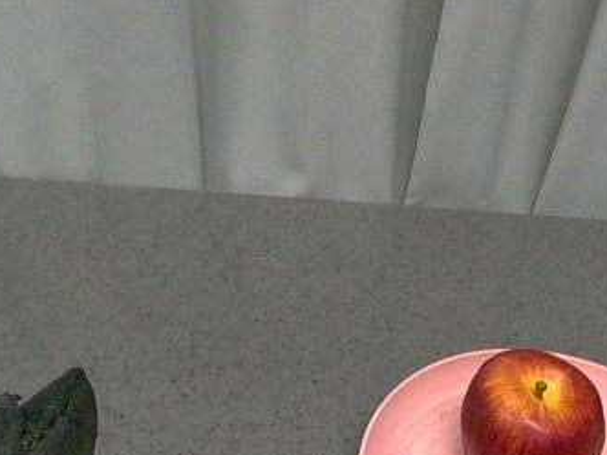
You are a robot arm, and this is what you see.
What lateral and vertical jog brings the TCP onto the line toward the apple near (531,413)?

right: 3.9 inches, down: 7.7 inches

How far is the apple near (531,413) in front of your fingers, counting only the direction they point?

about 8.4 inches

